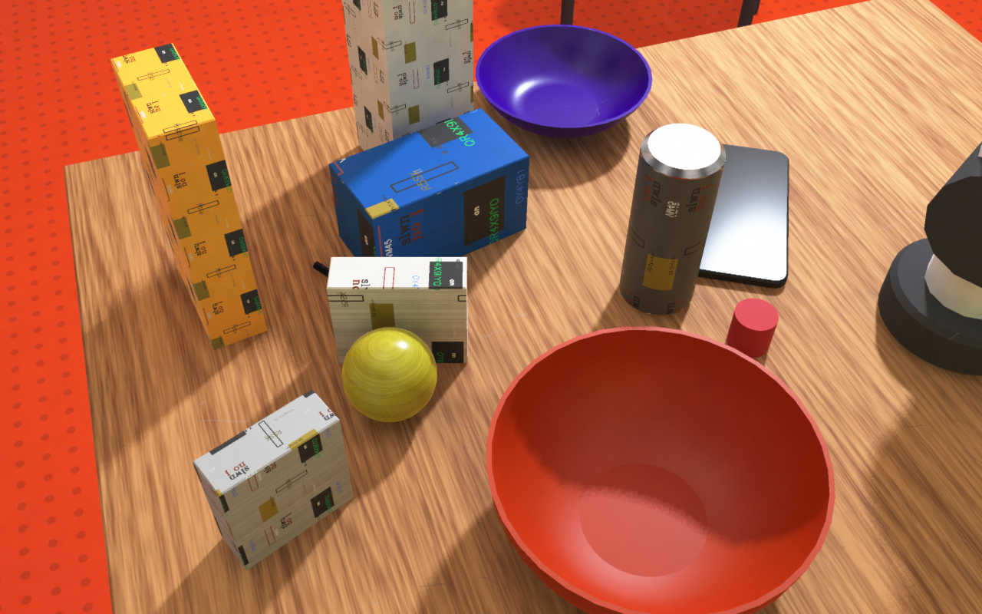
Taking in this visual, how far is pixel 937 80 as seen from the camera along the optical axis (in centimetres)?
88.9

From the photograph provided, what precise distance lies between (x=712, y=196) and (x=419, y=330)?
206 millimetres

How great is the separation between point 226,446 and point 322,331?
173mm

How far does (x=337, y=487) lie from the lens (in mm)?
574

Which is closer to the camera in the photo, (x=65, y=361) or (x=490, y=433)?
(x=490, y=433)

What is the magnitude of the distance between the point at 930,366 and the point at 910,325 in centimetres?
3.3

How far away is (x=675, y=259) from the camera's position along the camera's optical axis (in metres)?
0.648

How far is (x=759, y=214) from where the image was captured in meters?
0.755

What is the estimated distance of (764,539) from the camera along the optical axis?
55.6cm

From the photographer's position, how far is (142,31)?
234.4 centimetres

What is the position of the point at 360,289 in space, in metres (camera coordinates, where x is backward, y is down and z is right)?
(-0.609, -0.011, -0.081)

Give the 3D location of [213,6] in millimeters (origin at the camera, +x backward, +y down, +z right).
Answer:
(-2422, -742, -686)

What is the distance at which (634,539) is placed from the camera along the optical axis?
572mm

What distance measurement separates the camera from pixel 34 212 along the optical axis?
1917 mm

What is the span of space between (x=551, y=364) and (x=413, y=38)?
262 mm

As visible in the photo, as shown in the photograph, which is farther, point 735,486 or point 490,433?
point 735,486

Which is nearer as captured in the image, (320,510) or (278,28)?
(320,510)

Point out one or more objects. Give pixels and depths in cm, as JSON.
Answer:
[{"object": "box", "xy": [401, 301], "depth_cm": 61.7}]
